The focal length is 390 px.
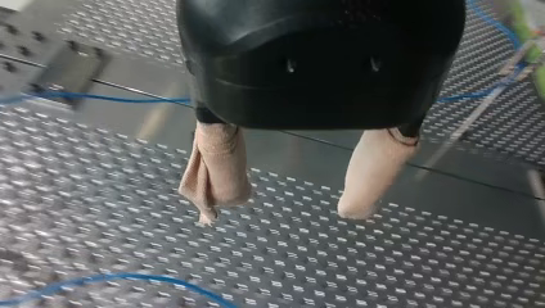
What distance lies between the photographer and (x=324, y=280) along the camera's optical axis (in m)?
0.356

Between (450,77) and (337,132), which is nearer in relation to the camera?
(337,132)

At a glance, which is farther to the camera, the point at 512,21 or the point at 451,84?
the point at 512,21

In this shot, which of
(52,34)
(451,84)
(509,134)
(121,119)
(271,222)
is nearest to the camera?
(271,222)

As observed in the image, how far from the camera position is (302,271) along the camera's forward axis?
1.175ft

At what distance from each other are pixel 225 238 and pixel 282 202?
7.3 centimetres

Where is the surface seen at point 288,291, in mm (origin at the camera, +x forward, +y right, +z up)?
(341, 10, -110)

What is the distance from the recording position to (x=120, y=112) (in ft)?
1.368

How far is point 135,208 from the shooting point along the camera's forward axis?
35.4 cm

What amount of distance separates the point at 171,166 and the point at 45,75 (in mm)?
171

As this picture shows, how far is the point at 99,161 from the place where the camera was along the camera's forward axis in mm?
374

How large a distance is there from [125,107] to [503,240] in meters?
0.446

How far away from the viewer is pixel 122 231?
34.1 centimetres

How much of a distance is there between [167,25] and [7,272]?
36.5 cm

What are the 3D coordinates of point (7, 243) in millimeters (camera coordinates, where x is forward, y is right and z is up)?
(307, -212, -61)

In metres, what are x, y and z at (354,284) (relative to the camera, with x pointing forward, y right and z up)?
(0.362, 0.071, -0.109)

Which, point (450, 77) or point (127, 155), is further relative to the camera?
point (450, 77)

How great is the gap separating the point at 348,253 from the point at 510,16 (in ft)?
2.524

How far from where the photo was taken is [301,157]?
1.456ft

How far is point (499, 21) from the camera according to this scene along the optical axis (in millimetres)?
825

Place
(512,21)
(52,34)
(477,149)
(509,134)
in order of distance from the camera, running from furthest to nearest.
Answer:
1. (512,21)
2. (509,134)
3. (477,149)
4. (52,34)

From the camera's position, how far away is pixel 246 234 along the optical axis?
0.365 m

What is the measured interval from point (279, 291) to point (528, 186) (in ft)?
1.251
